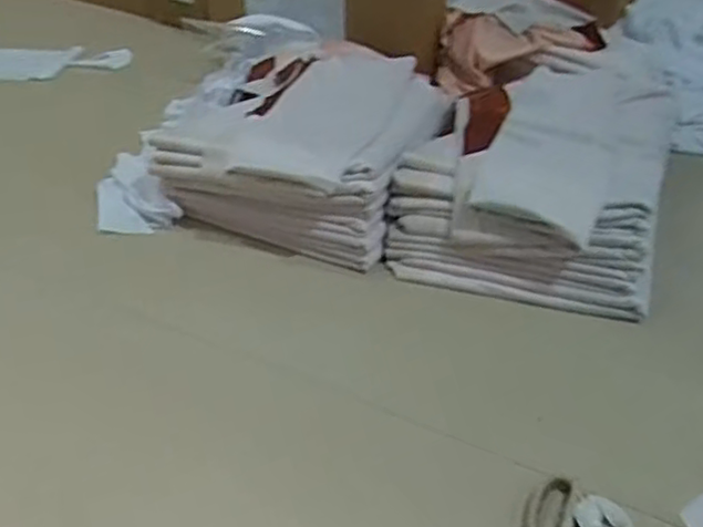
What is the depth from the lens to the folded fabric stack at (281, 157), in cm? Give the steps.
Opposite edges: (147, 139), (385, 219)
True size across the line of sight ≈ 34.2 cm
Size in the image = √((385 - 147)² + (219 - 139)²) = 251 px
Focal length ≈ 750 px
Depth = focal length · true size / size in the image = 750 · 34.2 / 251 = 102.2 cm
